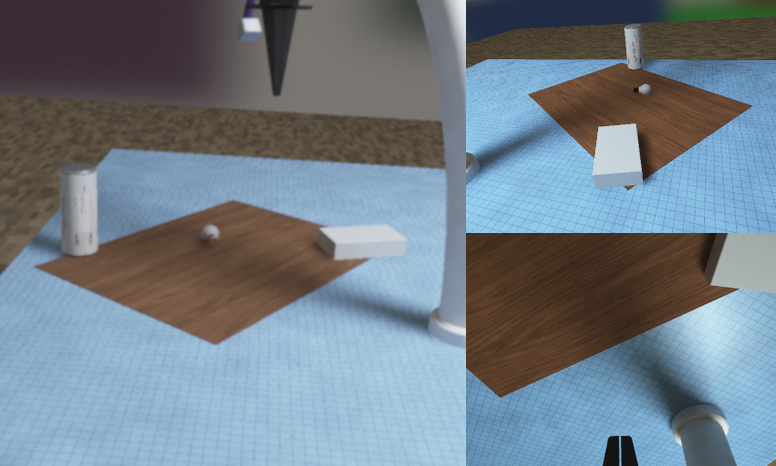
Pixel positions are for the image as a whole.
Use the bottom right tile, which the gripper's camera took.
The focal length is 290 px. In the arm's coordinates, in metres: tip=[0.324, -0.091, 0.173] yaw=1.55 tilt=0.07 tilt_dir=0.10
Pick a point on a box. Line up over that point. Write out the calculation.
Box: pixel (743, 261)
Going straight down, the gripper lands at: (614, 241)
Offset right in the picture: about 0.130 m
Offset up in the picture: about -0.013 m
Picture right, in the arm's axes = (cos(yaw), sin(yaw)) = (cos(1.55), sin(1.55)) = (0.021, 1.000)
Picture up, in the arm's axes = (-sin(yaw), cos(yaw)) = (-1.000, 0.021)
Move = offset right * picture right + offset up * picture up = 0.130 * (0.021, 1.000) + (-0.013) * (-1.000, 0.021) = (0.016, 0.130) m
Goal = tip + move = (0.324, -0.091) + (0.016, 0.130) = (0.340, 0.039) m
Length of the move = sqrt(0.016^2 + 0.130^2) = 0.131 m
Lined up before moving (within 0.02 m)? 0.131 >= 0.02, so no
